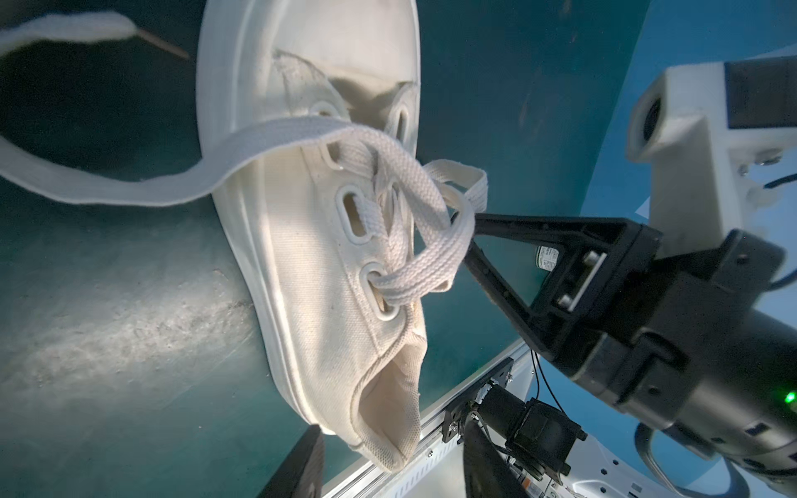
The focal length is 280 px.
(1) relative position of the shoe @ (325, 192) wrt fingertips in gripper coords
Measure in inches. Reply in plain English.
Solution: Approximately 1.0 in left, 2.4 in up and 2.1 in forward.
